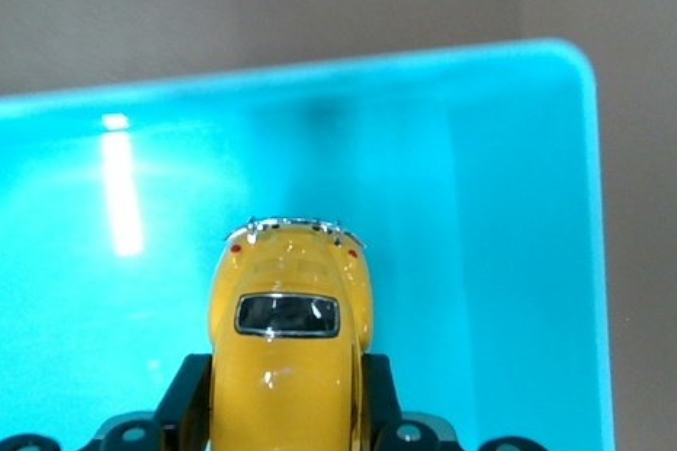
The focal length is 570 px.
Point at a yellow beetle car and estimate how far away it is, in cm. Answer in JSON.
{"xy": [289, 323], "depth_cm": 14.3}
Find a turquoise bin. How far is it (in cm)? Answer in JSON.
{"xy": [37, 233], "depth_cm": 23.5}
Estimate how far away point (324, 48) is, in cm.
24.9
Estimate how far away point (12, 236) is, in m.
0.234
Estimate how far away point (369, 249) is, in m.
0.253
